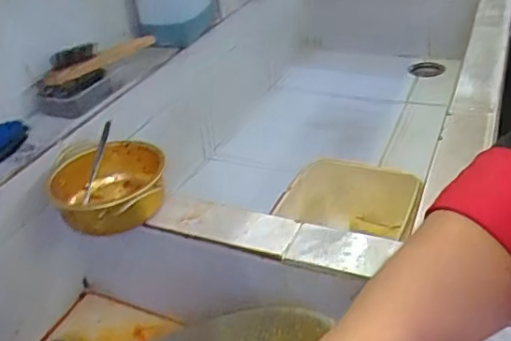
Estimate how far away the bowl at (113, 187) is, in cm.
79.5
